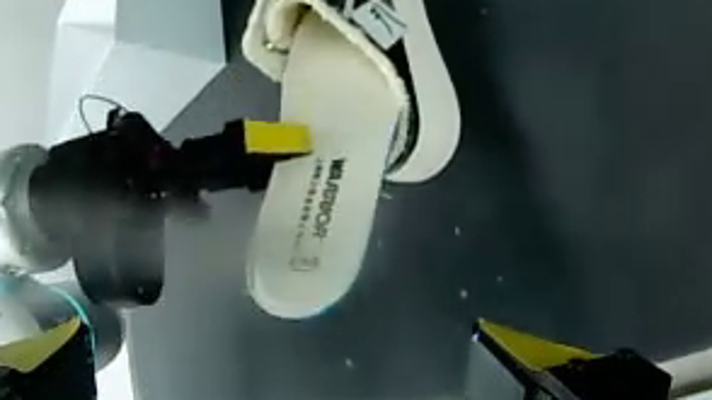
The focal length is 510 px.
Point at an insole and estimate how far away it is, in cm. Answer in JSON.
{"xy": [320, 197], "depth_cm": 29.2}
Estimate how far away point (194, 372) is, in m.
0.592
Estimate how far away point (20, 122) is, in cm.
161.0
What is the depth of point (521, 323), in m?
0.270
